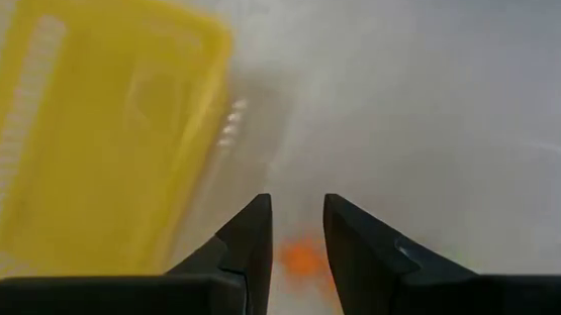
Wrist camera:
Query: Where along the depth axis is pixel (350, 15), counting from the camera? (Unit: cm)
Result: Approximately 14.8 centimetres.
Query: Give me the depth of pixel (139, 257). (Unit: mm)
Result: Approximately 144 millimetres.
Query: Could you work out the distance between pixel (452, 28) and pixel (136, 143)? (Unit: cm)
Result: Approximately 15.1 centimetres.
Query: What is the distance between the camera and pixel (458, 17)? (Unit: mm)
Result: Approximately 148 millimetres.
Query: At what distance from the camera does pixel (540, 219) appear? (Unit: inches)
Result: Approximately 5.8 inches.
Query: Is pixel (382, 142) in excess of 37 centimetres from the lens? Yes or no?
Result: No.
